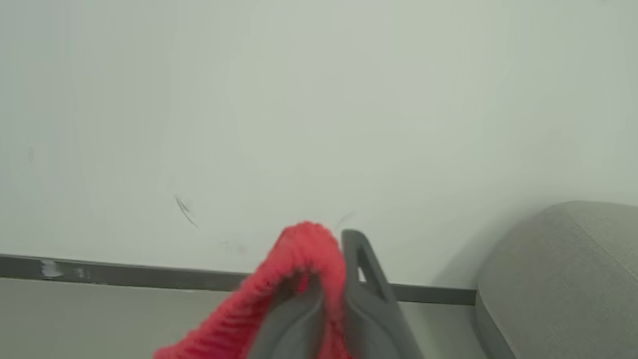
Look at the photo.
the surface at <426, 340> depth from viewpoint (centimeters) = 72.3
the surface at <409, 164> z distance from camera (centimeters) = 61.7
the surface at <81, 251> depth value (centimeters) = 63.4
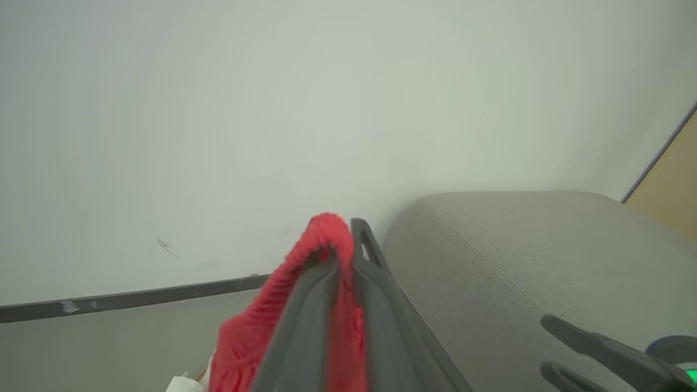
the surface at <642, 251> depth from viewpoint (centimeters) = 60.8
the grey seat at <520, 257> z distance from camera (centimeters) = 51.2
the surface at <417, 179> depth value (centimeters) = 73.4
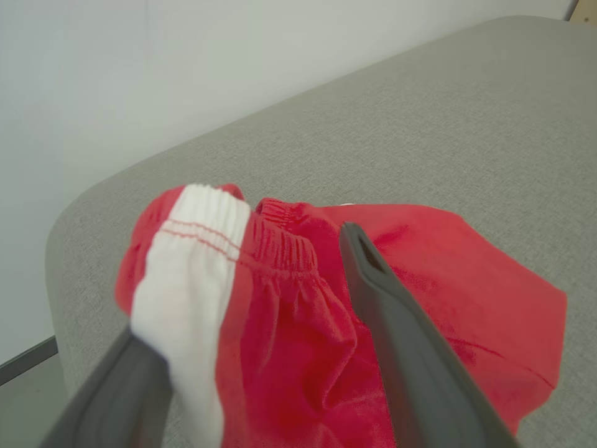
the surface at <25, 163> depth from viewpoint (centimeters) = 32.6
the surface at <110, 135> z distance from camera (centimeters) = 36.1
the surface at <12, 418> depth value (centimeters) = 40.0
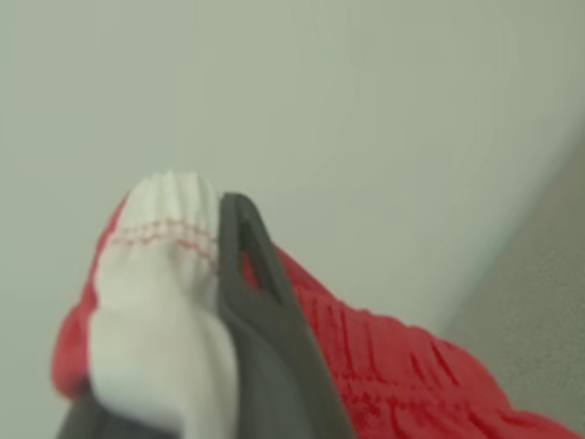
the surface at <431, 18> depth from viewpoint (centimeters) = 60.7
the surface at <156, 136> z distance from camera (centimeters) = 48.9
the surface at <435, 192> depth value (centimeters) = 61.9
